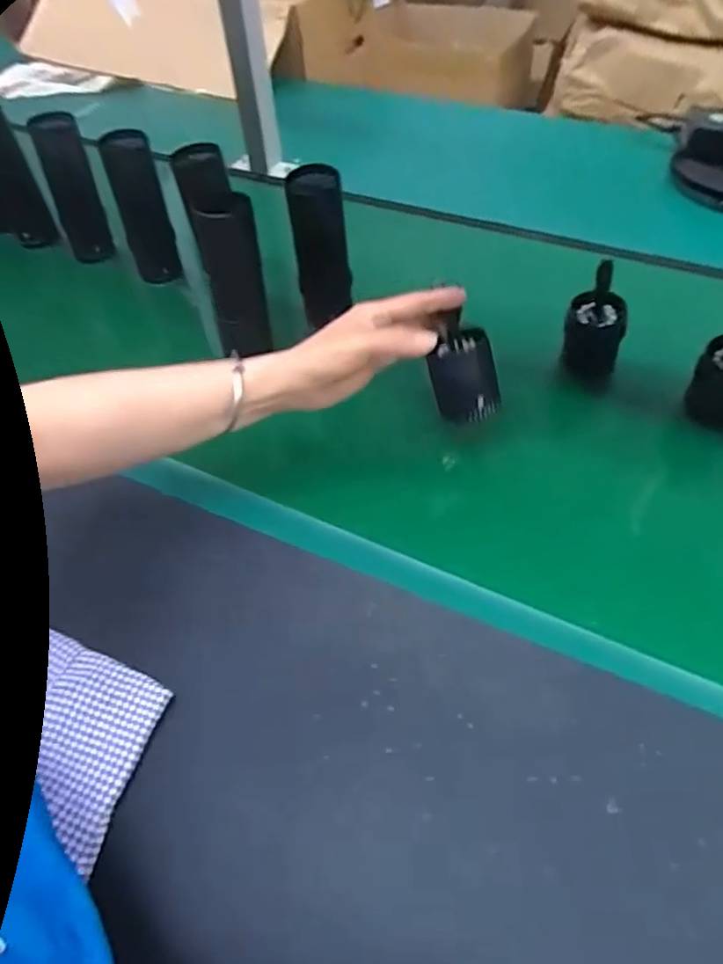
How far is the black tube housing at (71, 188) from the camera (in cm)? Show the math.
Edges: (47, 114), (99, 262)
Actual size ≈ 19.7 cm
Apparent size = √((99 - 47)² + (262 - 114)²) = 157 px
Focal length ≈ 630 px
Distance from the camera = focal length · actual size / apparent size = 630 · 19.7 / 157 = 79.1 cm
